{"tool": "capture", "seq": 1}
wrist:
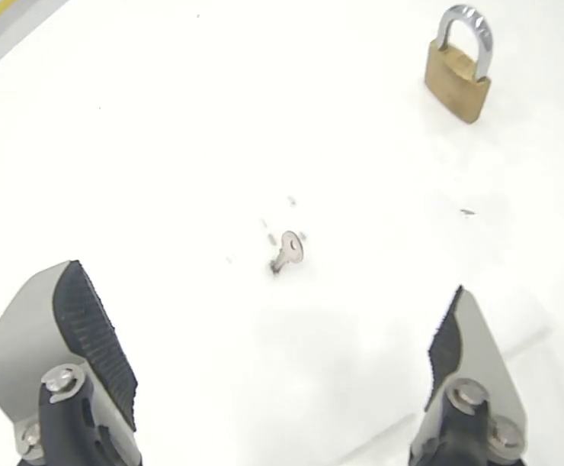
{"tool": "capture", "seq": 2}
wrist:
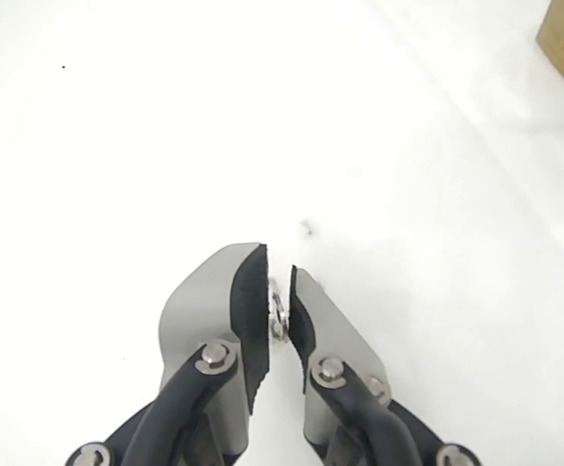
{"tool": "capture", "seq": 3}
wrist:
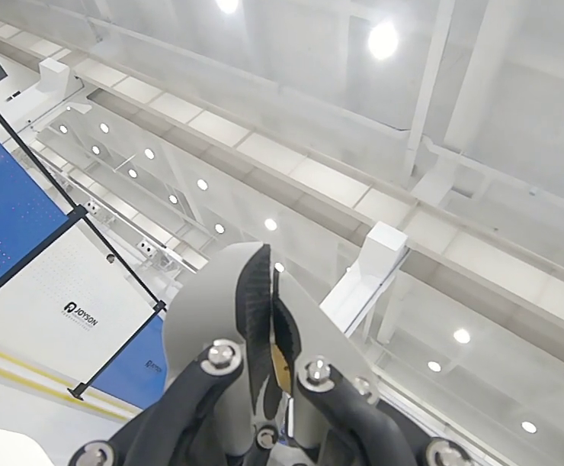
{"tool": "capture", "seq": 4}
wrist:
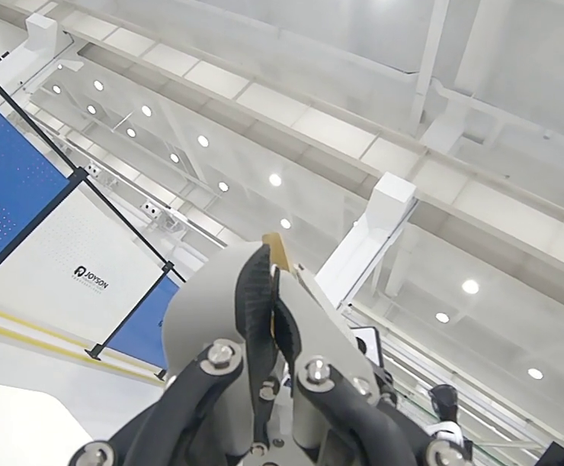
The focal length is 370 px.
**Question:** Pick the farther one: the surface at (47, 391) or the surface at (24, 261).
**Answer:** the surface at (24, 261)

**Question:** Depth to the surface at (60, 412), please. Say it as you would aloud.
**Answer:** fifty-nine centimetres

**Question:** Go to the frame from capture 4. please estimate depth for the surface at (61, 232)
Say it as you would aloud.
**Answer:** two hundred fifty-two centimetres

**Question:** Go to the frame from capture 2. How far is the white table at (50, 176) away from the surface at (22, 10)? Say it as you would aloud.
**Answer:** fifteen centimetres

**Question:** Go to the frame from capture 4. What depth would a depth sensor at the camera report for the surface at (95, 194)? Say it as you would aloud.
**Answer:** two hundred sixty-two centimetres

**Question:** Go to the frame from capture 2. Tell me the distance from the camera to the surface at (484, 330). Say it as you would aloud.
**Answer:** thirteen centimetres

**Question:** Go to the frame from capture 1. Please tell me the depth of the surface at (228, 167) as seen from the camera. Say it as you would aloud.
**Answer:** twenty-seven centimetres

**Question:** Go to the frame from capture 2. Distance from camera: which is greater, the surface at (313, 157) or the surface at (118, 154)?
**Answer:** the surface at (118, 154)

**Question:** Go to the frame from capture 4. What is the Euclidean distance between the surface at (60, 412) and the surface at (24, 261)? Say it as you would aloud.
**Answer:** two hundred twenty-three centimetres

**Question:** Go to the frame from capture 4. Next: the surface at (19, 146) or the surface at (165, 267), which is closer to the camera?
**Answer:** the surface at (19, 146)

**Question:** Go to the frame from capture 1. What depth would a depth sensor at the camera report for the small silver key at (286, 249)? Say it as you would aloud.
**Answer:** twenty-three centimetres

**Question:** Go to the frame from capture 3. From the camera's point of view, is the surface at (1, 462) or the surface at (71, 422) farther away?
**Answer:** the surface at (71, 422)

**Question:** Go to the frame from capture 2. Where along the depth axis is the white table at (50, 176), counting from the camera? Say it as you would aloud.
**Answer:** twenty-three centimetres

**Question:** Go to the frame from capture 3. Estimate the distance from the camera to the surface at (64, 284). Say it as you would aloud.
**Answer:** two hundred sixty-one centimetres

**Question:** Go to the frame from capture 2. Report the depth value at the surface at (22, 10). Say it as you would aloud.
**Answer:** twenty-eight centimetres

